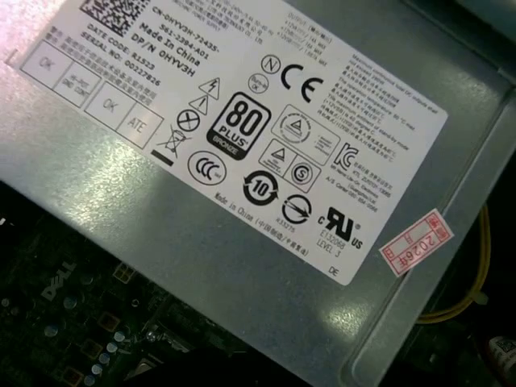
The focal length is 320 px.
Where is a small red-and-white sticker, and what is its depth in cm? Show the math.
Position in the image: (407, 250)
Edge pixels: (388, 264), (445, 221)
Size in the image = √((445 − 388)² + (264 − 221)²) = 71 px
Actual size ≈ 1.5 cm
Depth = focal length × actual size ÷ size in the image = 320 × 1.5 ÷ 71 = 6.8 cm
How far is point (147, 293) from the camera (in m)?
0.197
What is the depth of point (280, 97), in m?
0.065
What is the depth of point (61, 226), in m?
0.196
